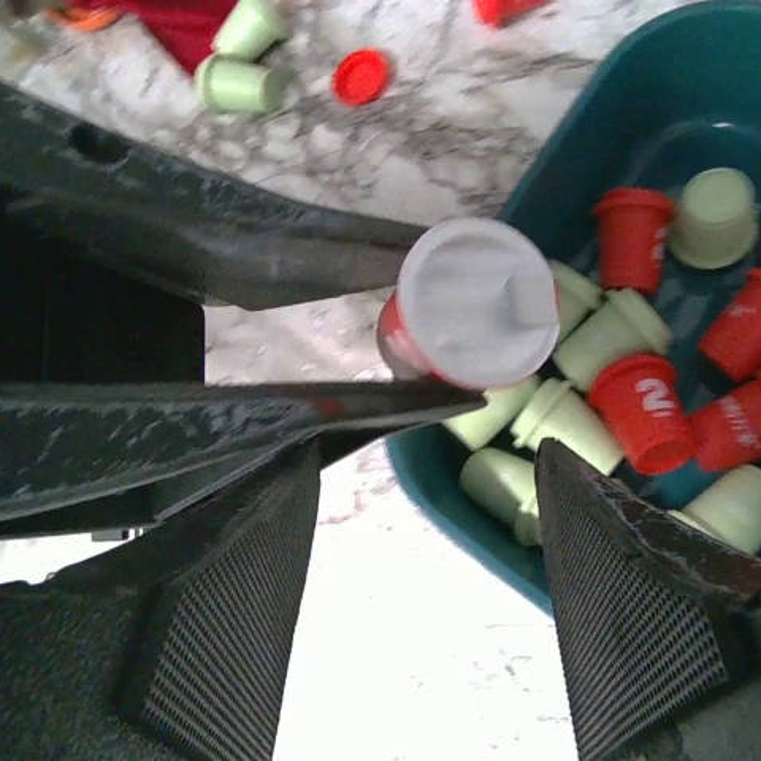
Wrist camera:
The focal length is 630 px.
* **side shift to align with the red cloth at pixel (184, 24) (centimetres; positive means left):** 17.0
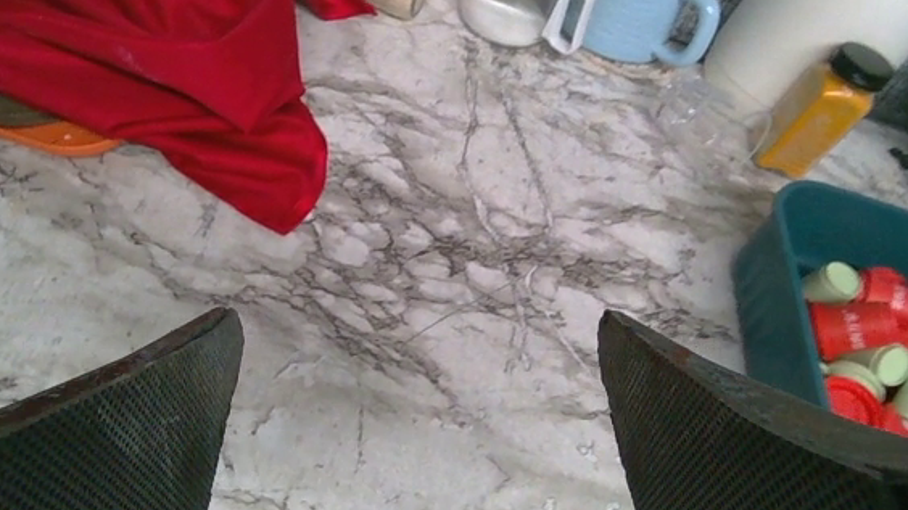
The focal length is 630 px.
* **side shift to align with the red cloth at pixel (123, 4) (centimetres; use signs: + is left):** 17.3
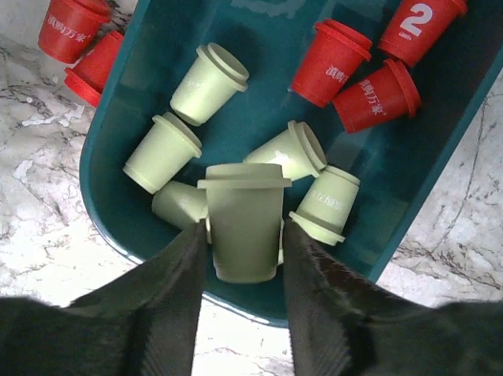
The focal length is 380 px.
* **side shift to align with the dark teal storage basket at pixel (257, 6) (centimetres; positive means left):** -1.0
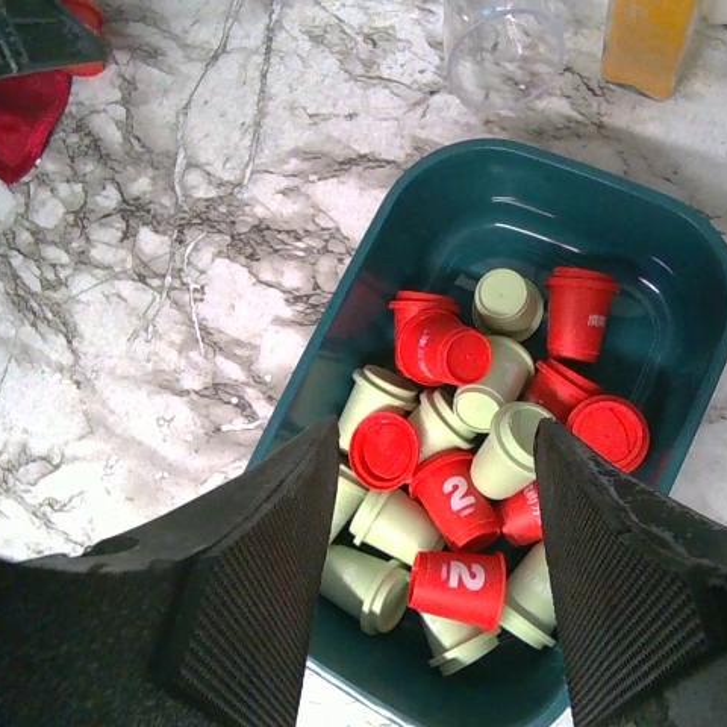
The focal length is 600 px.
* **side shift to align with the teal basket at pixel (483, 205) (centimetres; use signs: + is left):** -2.6
